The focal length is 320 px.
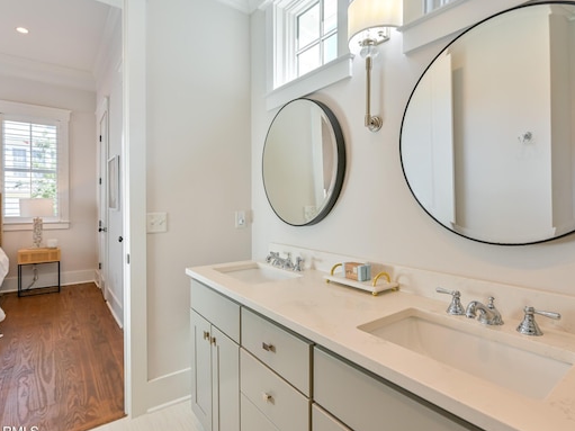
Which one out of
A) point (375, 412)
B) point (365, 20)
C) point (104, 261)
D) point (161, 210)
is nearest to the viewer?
point (375, 412)

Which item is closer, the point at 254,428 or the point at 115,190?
the point at 254,428

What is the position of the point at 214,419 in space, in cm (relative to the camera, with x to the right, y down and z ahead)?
(-34, 97, 157)

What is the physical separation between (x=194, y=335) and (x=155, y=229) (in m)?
0.67

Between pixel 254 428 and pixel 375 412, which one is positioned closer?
pixel 375 412

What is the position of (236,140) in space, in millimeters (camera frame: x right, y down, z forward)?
(-347, -531, 2290)

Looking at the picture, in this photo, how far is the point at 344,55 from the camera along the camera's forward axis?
1.53 m

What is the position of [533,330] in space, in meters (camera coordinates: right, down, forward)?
(0.66, 0.31, 0.82)

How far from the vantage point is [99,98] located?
15.0 ft

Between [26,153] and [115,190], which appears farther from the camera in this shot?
[26,153]

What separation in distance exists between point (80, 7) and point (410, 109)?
337 centimetres

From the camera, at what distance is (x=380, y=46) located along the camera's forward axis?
1.38 metres

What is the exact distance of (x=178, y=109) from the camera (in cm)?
206

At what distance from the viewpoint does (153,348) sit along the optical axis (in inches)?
78.7

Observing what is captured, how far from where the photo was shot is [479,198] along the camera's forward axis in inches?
40.5

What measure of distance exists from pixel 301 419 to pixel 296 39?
2.09 metres

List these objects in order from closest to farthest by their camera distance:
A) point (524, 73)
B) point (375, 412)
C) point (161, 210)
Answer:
point (375, 412) < point (524, 73) < point (161, 210)

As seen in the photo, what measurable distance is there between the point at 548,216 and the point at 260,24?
2.10m

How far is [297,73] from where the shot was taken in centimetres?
210

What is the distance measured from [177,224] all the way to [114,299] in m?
2.18

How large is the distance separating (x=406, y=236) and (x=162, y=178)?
1.48m

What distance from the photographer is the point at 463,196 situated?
107cm

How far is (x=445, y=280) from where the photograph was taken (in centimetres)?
113
